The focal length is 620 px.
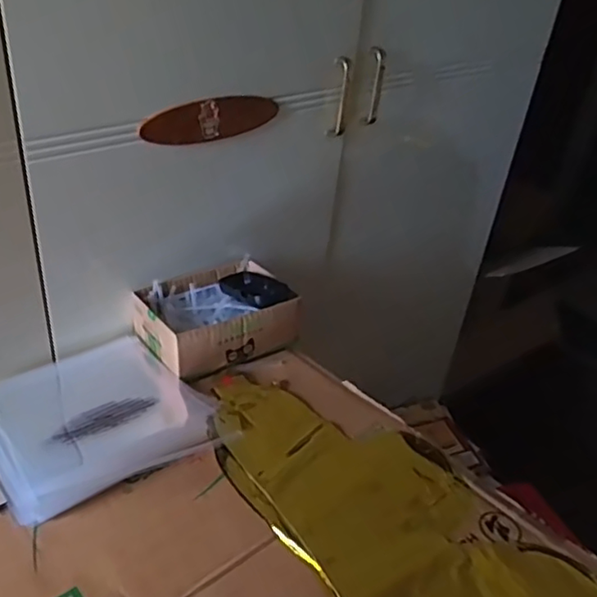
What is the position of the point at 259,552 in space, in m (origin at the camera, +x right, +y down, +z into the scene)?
(-0.038, 0.234, 0.562)

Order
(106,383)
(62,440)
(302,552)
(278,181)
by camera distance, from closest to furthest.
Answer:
(302,552), (62,440), (106,383), (278,181)

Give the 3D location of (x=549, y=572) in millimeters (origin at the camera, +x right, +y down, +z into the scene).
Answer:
(229, 257, 604)

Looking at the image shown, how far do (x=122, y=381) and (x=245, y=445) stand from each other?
23.0 centimetres

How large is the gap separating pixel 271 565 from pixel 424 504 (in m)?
0.175

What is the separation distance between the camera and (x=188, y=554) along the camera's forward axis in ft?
1.810

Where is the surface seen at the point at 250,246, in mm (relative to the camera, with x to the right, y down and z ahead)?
(-77, -77, 941)

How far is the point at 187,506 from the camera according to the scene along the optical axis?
1.955 feet

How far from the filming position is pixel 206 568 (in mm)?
542

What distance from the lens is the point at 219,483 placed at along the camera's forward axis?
2.045 ft

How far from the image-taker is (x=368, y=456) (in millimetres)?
672

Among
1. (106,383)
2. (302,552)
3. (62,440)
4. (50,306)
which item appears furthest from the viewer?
(106,383)

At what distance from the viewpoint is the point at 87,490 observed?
581 mm

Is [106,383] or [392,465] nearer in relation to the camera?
[392,465]

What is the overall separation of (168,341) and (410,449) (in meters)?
0.303

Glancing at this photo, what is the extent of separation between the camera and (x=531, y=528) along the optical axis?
2.125 ft

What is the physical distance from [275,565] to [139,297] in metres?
0.382

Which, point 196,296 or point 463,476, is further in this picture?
point 196,296

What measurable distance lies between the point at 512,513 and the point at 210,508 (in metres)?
0.309

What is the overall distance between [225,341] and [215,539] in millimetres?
256

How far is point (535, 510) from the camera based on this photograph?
110.0 cm

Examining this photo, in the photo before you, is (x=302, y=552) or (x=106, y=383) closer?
(x=302, y=552)

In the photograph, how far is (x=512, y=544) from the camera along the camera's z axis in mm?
625
